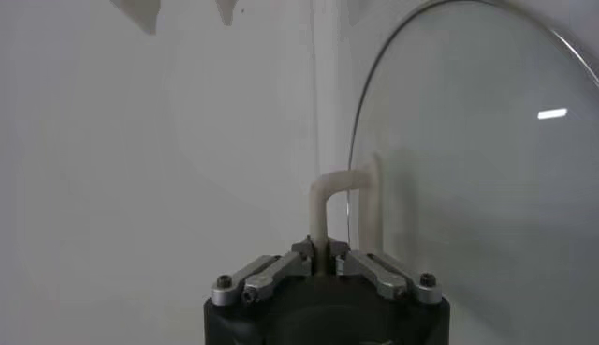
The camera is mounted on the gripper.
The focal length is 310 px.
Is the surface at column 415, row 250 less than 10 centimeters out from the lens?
No.
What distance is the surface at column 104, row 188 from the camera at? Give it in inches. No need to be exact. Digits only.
17
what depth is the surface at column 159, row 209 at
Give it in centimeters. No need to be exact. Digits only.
46
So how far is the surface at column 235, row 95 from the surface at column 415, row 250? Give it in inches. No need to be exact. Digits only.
14
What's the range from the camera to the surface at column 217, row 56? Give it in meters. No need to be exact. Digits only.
0.46
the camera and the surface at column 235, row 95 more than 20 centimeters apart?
Yes.
